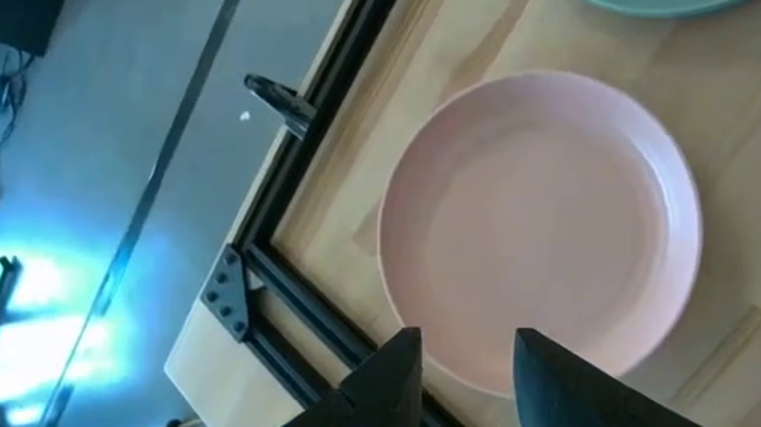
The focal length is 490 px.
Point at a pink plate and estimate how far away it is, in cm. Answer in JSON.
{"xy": [540, 214], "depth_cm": 31.3}
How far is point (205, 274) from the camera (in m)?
1.767
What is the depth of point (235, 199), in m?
1.681
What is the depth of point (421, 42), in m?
0.351
